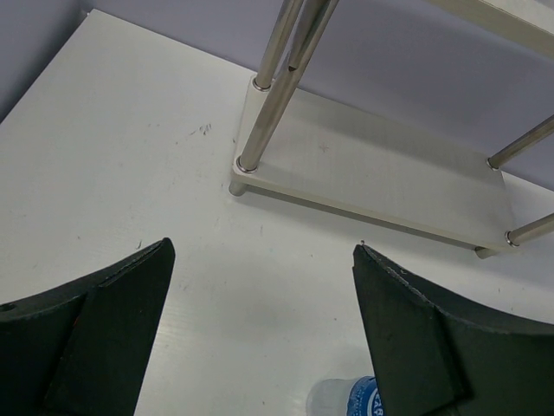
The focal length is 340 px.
How far is the fingertip position from the plastic bottle in centimeters? A rough figure will do.
=> 29
